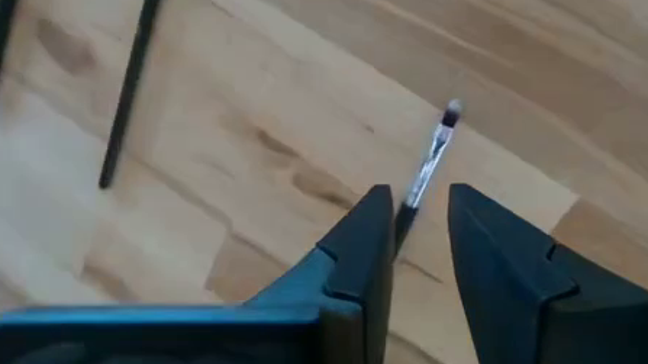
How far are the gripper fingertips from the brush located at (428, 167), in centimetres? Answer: 4.8
